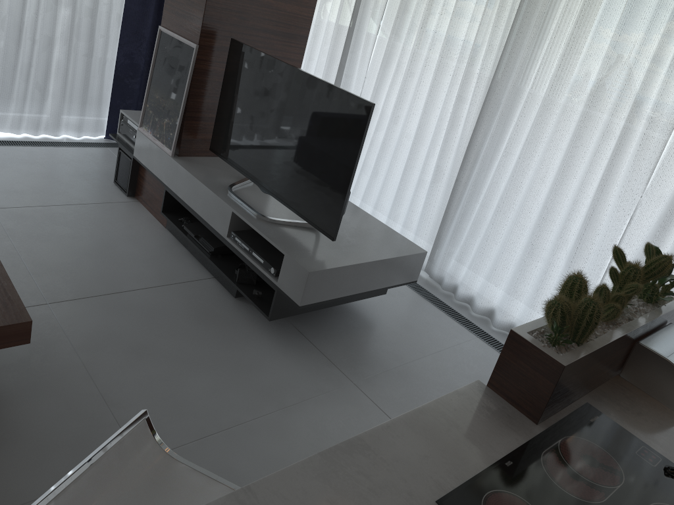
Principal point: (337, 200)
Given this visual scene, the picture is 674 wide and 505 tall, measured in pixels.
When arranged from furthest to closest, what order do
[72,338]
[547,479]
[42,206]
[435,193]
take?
[435,193] → [42,206] → [72,338] → [547,479]

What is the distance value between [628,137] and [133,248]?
9.34 feet

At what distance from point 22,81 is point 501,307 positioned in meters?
3.87

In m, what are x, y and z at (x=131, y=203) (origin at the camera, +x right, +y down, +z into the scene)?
(-1.42, 0.02, 4.01)

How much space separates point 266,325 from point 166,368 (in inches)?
25.3

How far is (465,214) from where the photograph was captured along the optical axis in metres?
3.83

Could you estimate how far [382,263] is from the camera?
3.02m

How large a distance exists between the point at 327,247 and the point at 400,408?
849mm

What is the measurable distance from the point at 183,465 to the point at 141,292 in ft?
6.06

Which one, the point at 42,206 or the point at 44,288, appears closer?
the point at 44,288

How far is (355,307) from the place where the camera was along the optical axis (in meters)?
3.50

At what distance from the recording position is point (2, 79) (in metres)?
4.35

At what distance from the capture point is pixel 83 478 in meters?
1.18

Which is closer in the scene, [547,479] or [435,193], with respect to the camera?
[547,479]

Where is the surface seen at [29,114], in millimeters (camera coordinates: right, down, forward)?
(-2427, -680, 4596)

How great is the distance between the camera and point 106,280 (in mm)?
3075

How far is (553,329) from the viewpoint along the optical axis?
167 cm

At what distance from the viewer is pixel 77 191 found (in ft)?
13.0

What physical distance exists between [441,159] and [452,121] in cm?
27

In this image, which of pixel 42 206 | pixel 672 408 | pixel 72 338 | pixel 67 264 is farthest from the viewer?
pixel 42 206

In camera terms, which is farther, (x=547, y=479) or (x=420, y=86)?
(x=420, y=86)

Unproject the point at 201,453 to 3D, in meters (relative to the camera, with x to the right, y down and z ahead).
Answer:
(-0.51, 0.95, 2.19)

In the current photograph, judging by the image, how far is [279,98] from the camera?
3.10m
